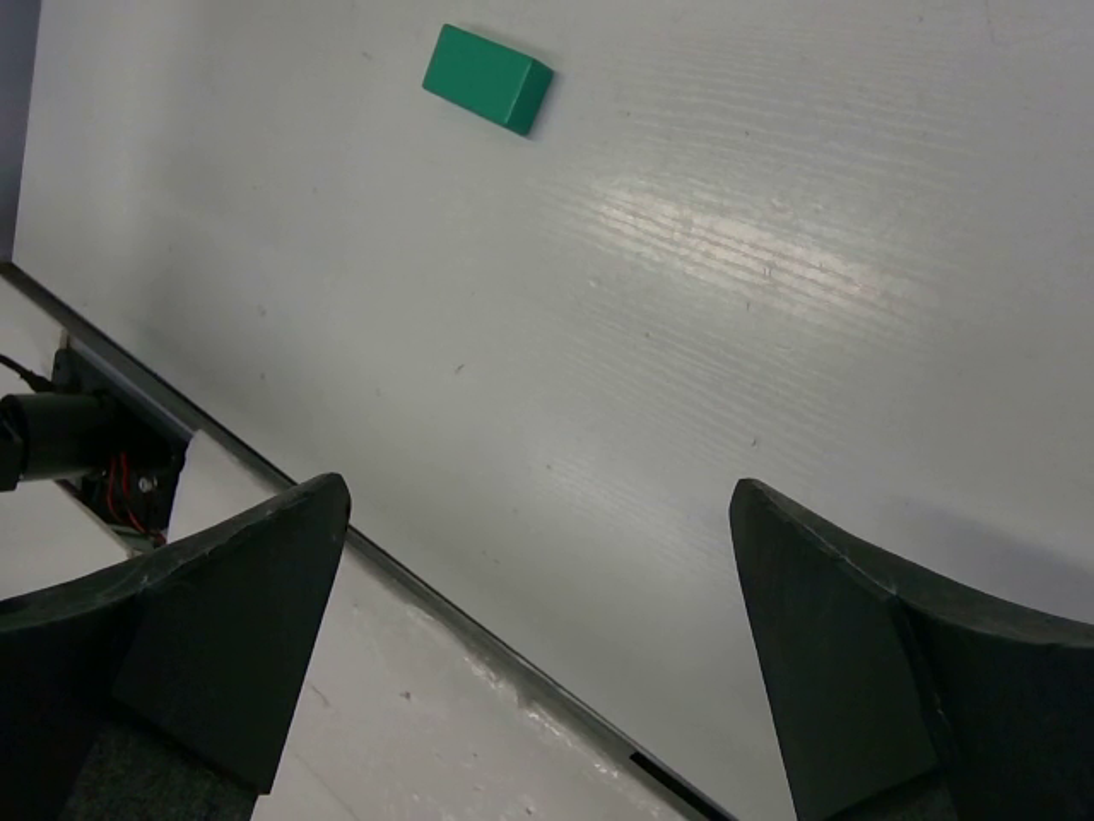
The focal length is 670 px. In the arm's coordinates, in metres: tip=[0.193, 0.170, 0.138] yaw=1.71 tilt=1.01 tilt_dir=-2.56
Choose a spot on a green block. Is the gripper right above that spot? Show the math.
Green block: pixel (481, 76)
Going straight down, the gripper lands at: (733, 457)
Error right in the image: about -0.106 m
Error up in the image: about 0.162 m
Image right, in the arm's axes = (cos(yaw), sin(yaw)) = (cos(1.71), sin(1.71)) = (-0.139, 0.990)
Image up, in the arm's axes = (-sin(yaw), cos(yaw)) = (-0.990, -0.139)
Move = error right * image right + error up * image up = -0.106 * (-0.139, 0.990) + 0.162 * (-0.990, -0.139) = (-0.146, -0.127) m
Goal = tip + move = (0.193, 0.170) + (-0.146, -0.127) = (0.047, 0.043) m
Length of the move = sqrt((-0.146)^2 + (-0.127)^2) = 0.194 m
Lined up (within 0.02 m)? 0.194 >= 0.02, so no
